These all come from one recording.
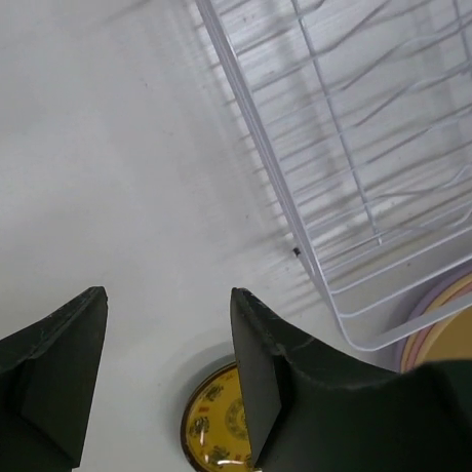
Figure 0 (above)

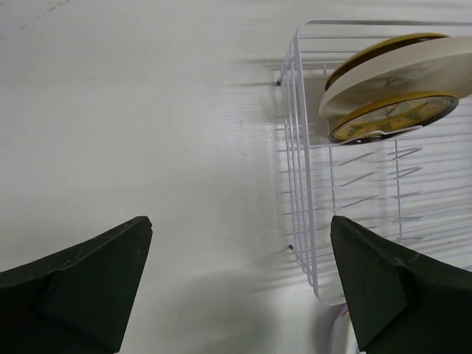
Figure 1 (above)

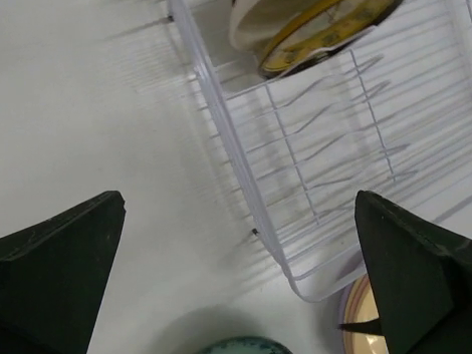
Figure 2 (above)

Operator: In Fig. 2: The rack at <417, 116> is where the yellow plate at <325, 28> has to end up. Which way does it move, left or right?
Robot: right
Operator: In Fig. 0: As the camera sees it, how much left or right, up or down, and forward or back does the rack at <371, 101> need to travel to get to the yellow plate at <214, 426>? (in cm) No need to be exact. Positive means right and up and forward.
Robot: -12, -29, 6
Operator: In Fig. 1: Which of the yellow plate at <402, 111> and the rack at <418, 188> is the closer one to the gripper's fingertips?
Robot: yellow plate
